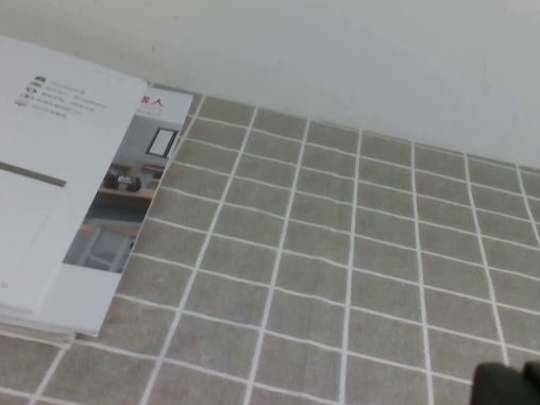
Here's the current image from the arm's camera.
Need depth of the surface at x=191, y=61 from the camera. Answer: 23.0 inches
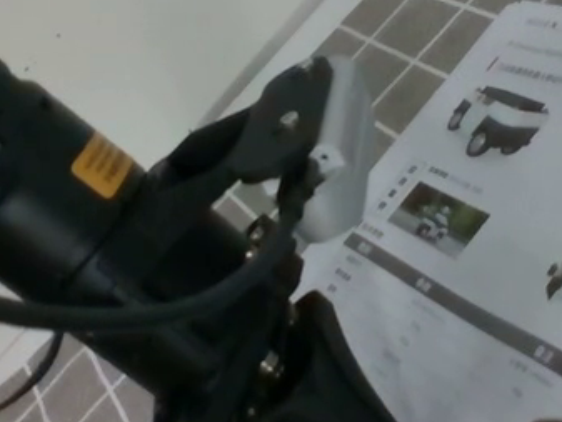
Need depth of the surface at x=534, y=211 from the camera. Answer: 15.6 inches
